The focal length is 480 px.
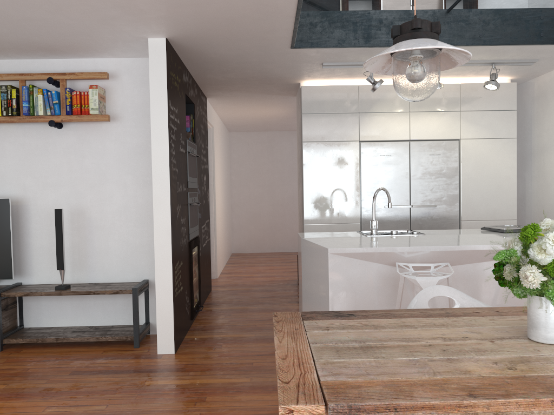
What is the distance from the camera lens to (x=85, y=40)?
3.77 meters

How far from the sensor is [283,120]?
8386mm

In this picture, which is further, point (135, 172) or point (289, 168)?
point (289, 168)

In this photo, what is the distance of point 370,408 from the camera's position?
126 centimetres

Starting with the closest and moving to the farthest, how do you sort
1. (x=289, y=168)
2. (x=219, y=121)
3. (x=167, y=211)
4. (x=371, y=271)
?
(x=371, y=271) < (x=167, y=211) < (x=219, y=121) < (x=289, y=168)

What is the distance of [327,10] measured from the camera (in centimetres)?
405

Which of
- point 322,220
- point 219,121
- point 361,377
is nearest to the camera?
point 361,377

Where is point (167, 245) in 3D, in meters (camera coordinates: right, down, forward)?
(-0.87, 0.30, 3.82)

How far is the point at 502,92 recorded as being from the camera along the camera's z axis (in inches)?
210

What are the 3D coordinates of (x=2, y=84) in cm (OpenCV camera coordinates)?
(-245, -110, 428)

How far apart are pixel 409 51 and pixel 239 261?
736 centimetres

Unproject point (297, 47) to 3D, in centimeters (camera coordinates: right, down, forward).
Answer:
(18, -136, 406)

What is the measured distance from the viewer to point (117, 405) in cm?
293

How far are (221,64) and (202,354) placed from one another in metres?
2.64

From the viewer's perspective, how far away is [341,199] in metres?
5.35

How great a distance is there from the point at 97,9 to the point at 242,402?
269 cm

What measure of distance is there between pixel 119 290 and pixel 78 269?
600 millimetres

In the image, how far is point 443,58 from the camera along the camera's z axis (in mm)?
1769

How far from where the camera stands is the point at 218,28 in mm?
3557

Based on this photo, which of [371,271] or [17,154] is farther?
[17,154]

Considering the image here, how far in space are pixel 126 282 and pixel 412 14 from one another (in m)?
3.43

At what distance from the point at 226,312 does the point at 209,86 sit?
2.56 metres

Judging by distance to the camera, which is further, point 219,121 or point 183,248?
point 219,121
